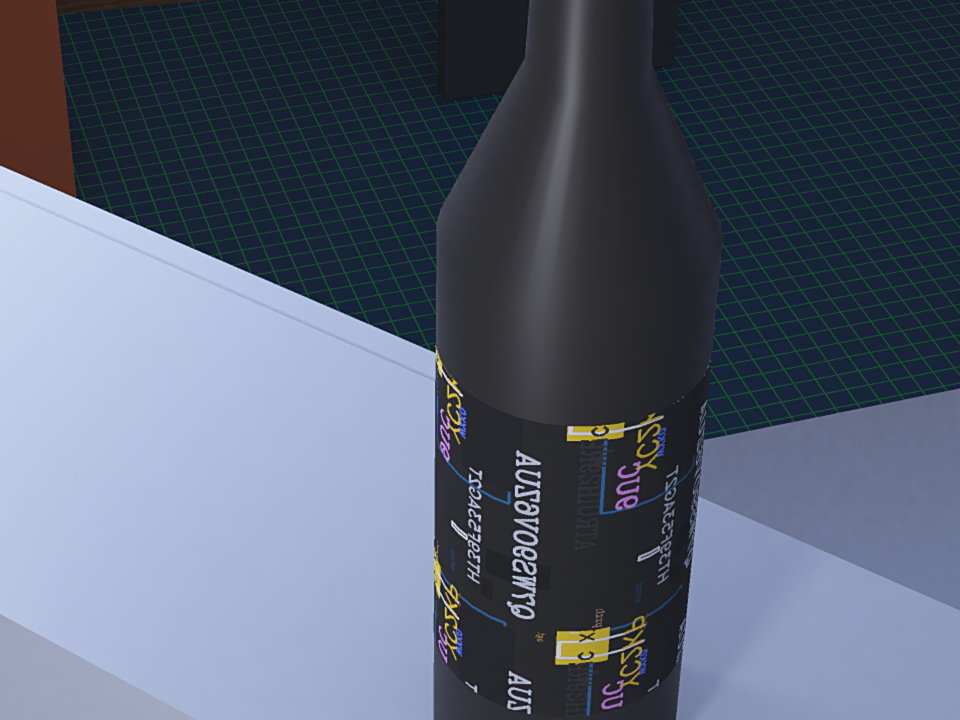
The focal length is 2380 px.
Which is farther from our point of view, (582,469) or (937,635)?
(937,635)

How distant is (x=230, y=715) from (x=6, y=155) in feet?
8.784

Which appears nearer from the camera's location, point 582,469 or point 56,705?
point 582,469

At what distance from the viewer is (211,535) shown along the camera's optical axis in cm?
80.8

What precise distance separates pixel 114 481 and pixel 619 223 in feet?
0.967

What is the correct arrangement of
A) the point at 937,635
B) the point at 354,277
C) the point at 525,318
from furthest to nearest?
the point at 354,277
the point at 937,635
the point at 525,318

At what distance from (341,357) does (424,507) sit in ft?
0.292

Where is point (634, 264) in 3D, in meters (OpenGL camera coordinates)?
(0.039, 0.024, -0.599)

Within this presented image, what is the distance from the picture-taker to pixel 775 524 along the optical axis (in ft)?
5.204

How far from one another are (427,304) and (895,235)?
2.256ft

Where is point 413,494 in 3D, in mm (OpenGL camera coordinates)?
(-23, -47, -826)

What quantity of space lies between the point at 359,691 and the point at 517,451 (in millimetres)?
152

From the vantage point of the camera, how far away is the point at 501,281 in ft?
1.980

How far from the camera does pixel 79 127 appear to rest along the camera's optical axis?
3.573 meters

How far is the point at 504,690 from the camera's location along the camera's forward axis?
689mm

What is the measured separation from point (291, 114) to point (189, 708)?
9.557 ft

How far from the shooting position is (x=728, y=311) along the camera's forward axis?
323.9 centimetres

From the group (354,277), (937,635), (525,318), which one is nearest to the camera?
(525,318)

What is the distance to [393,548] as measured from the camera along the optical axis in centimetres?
80.4

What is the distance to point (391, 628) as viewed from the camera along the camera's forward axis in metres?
0.774

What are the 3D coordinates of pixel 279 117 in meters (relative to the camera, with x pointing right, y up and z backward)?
(-0.304, 0.368, -3.604)

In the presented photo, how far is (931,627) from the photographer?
779 mm
